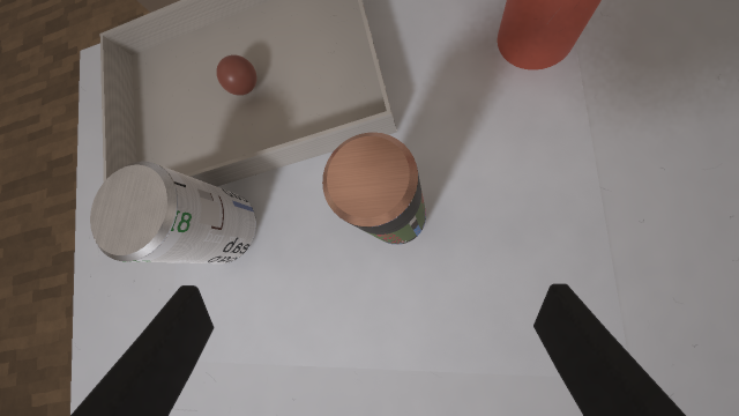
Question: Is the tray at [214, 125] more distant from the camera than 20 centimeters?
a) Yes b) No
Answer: a

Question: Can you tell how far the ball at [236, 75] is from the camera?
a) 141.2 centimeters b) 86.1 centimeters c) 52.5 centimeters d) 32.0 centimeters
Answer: d

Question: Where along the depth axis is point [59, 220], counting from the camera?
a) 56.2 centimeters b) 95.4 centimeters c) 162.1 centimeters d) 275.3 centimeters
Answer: c

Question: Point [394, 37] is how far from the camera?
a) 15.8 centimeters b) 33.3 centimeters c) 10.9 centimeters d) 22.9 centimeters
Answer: b

